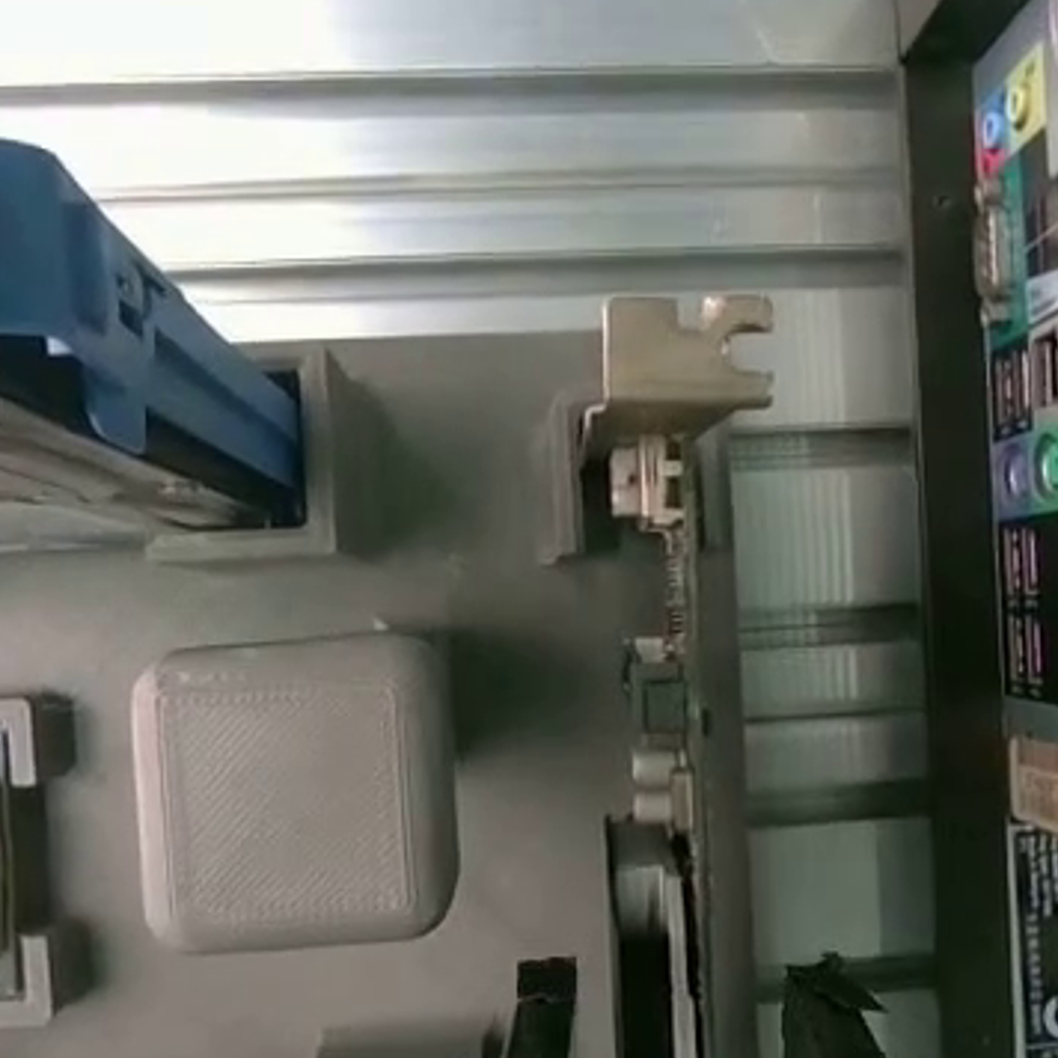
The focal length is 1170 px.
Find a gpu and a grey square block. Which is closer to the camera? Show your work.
Gpu: pixel (658, 896), depth ≈ 18.0 cm
Grey square block: pixel (292, 786), depth ≈ 10.8 cm
Comparison: 10.8 < 18.0
Closer to the camera: grey square block
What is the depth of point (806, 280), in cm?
25.9
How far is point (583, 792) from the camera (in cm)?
25.3
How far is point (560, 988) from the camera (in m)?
0.138
